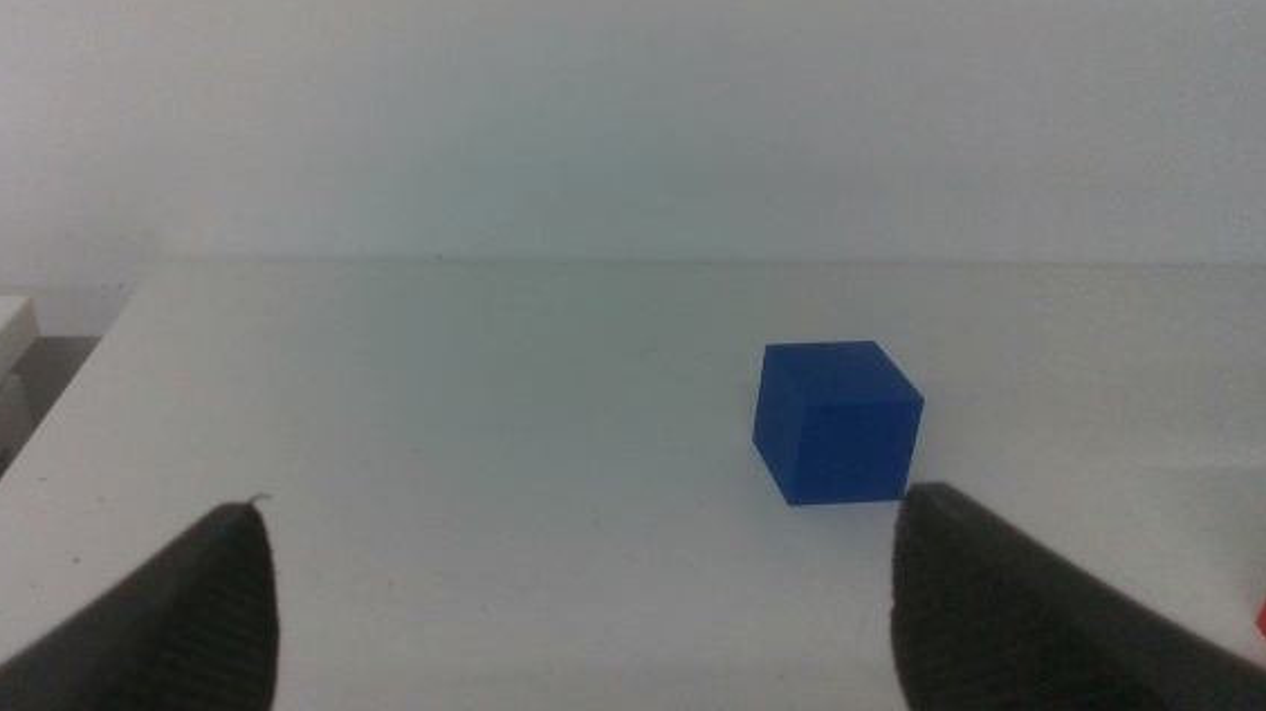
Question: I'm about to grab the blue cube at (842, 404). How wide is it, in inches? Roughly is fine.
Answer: About 3 in

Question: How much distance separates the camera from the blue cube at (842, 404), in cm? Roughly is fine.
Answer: About 41 cm

